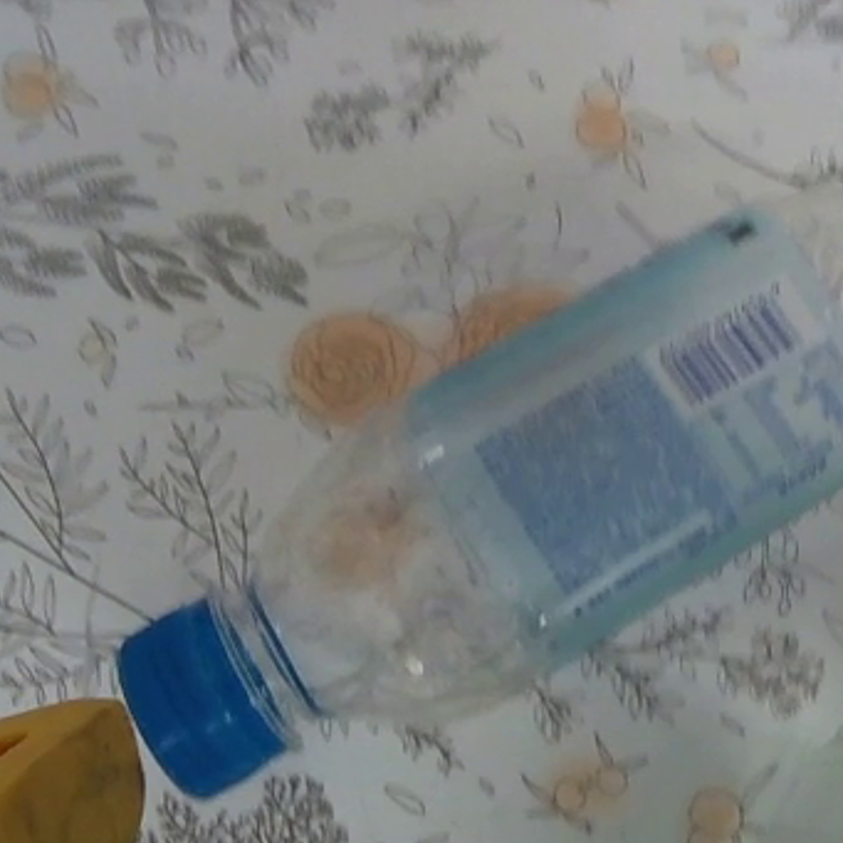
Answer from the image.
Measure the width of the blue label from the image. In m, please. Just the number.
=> 0.052
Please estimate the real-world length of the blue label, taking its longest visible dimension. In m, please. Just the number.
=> 0.080
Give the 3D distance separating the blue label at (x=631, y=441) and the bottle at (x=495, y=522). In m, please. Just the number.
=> 0.027
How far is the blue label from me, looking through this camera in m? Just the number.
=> 0.166
